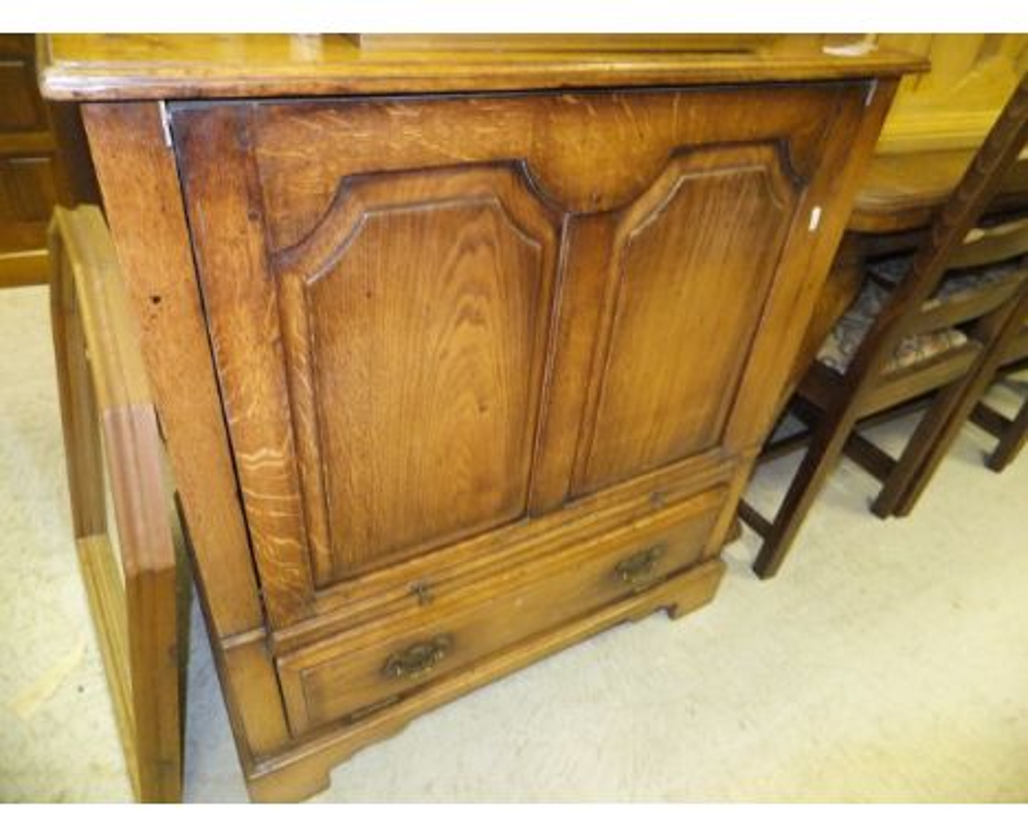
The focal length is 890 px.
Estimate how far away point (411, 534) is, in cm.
104.7
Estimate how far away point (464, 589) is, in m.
1.138
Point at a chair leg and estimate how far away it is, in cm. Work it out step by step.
Location: (800, 497)
Endpoints: (761, 578), (840, 422)
Apparent size = sqrt((840 - 761)^2 + (578 - 422)^2) = 175 px
Actual size ≈ 29.8 cm
Distance from the camera = focal length * actual size / apparent size = 890 * 29.8 / 175 = 151.6 cm
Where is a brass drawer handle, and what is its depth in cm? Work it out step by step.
Location: (418, 657)
Endpoints: (383, 675), (451, 642)
Apparent size = sqrt((451 - 383)^2 + (675 - 642)^2) = 76 px
Actual size ≈ 10.0 cm
Distance from the camera = focal length * actual size / apparent size = 890 * 10.0 / 76 = 117.1 cm
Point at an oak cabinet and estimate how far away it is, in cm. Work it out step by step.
Location: (460, 350)
Endpoints: (196, 567), (881, 53)
Apparent size = sqrt((881 - 196)^2 + (567 - 53)^2) = 856 px
Actual size ≈ 90.0 cm
Distance from the camera = focal length * actual size / apparent size = 890 * 90.0 / 856 = 93.6 cm
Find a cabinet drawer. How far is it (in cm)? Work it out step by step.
Location: (488, 618)
Endpoints: (286, 701), (717, 517)
Apparent size = sqrt((717 - 286)^2 + (701 - 517)^2) = 469 px
Actual size ≈ 63.2 cm
Distance from the camera = focal length * actual size / apparent size = 890 * 63.2 / 469 = 119.9 cm
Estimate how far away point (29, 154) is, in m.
1.967
